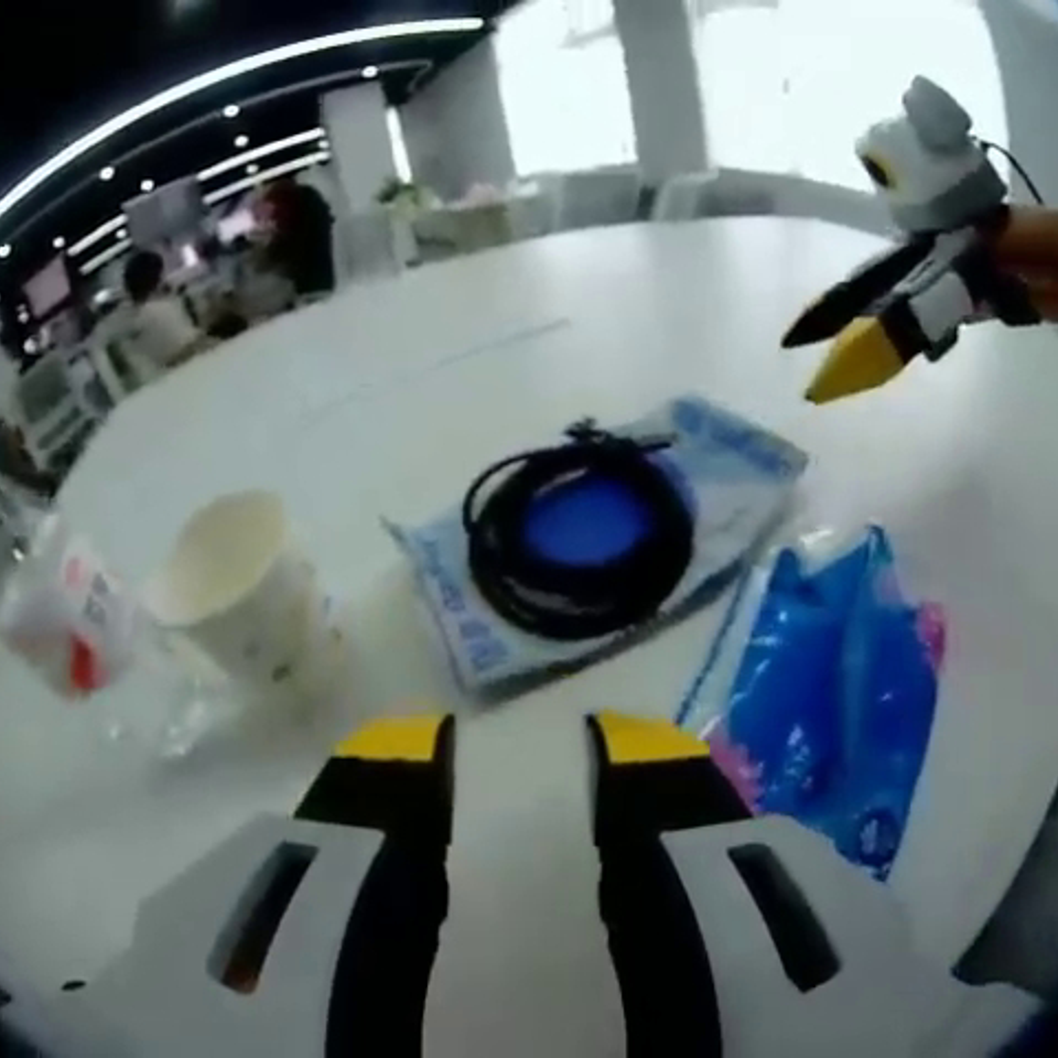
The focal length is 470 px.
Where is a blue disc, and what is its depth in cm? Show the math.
Pixel: (589, 519)
Endpoints: (528, 544), (639, 502)
Size in pixels = sqrt((639 - 528)^2 + (544 - 502)^2) = 119 px
Actual size: about 6.0 cm
Depth = focal length * actual size / size in pixels = 470 * 6.0 / 119 = 23.7 cm
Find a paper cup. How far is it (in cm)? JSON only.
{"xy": [236, 589], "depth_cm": 13.9}
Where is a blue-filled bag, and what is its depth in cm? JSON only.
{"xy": [818, 732], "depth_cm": 12.1}
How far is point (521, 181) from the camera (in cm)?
293.1
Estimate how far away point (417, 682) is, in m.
0.190
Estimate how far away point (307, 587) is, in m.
0.167
